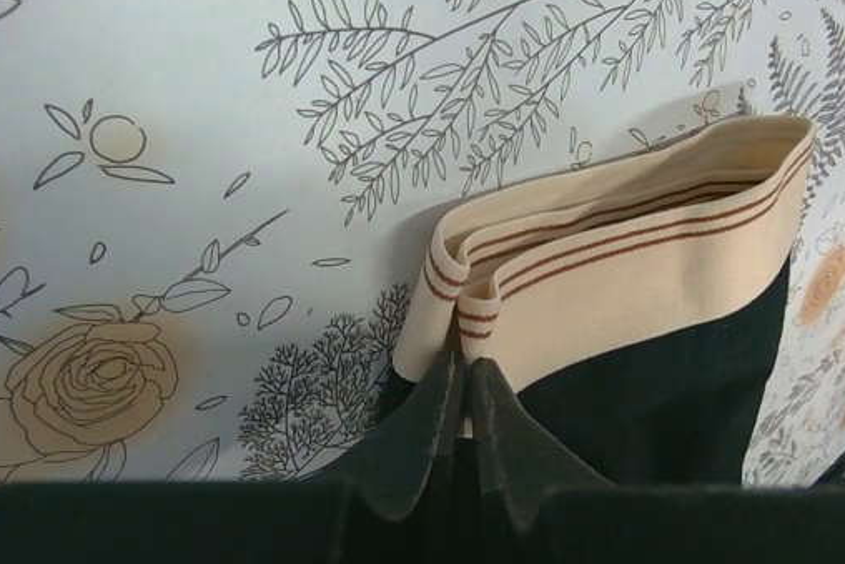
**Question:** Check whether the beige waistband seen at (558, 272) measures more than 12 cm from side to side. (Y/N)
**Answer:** N

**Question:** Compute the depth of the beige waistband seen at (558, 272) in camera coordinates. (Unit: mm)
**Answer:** around 161 mm

